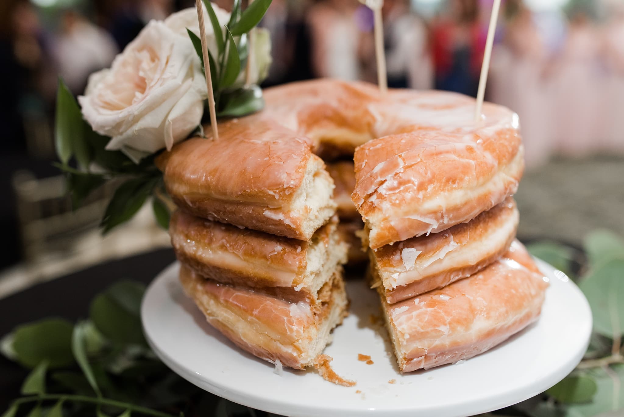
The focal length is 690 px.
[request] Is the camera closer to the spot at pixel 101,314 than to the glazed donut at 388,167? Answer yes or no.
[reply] no
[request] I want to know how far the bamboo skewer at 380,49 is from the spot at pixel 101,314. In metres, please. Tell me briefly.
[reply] Straight line: 0.321 m.
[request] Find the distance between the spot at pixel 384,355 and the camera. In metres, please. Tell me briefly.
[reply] Maybe 0.457 m.
